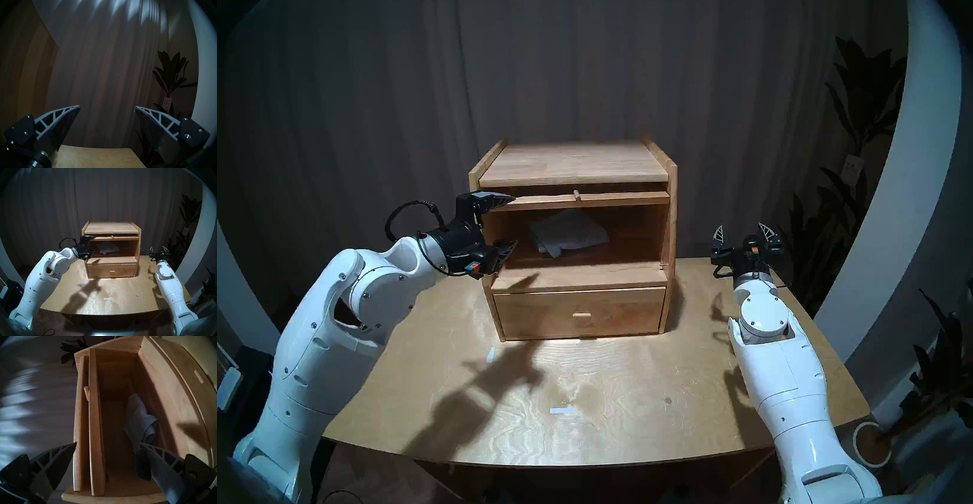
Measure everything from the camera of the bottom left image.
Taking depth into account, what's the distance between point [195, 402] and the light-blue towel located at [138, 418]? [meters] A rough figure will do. 0.14 m
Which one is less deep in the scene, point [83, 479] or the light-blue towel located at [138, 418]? point [83, 479]
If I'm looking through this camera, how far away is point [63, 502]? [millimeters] 686 mm
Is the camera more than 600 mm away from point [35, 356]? yes
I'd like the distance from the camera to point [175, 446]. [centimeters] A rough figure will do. 17 cm
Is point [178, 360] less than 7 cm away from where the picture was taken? no
